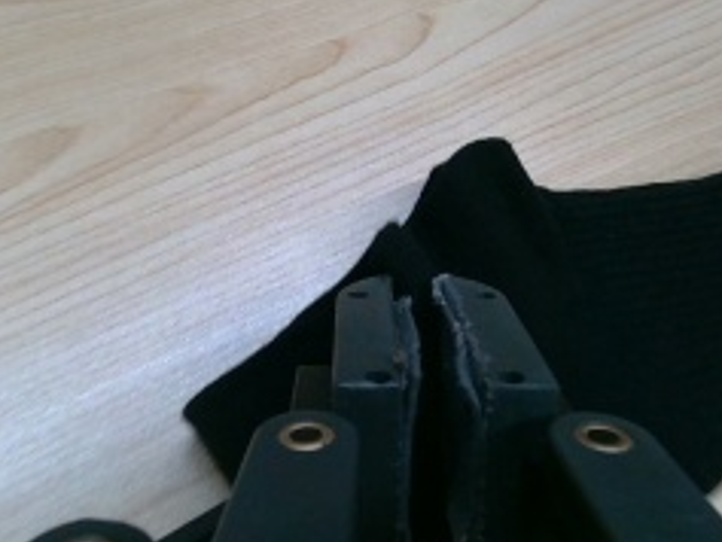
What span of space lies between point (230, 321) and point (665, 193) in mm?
125

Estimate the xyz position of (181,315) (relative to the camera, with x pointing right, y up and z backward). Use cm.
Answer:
(-4.1, -1.0, -15.1)

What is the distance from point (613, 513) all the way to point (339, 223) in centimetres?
12.1

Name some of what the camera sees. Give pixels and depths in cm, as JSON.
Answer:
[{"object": "cloth", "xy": [680, 296], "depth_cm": 17.2}]

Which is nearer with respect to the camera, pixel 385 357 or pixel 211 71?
pixel 385 357

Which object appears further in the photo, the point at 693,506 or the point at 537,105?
the point at 537,105

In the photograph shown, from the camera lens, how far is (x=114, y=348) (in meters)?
0.14

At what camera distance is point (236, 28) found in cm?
20.0

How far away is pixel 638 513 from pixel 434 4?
198 millimetres

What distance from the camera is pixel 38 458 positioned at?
0.13 meters

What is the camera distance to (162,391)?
0.14m

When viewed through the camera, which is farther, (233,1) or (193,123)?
(233,1)

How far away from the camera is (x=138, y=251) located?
0.516 feet

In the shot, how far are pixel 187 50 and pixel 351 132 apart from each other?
5.4 cm

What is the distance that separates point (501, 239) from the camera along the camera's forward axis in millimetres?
163

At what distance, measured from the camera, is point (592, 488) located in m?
0.06

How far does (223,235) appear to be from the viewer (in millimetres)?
164

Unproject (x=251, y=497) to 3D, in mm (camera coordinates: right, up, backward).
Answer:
(-10, -22, -62)
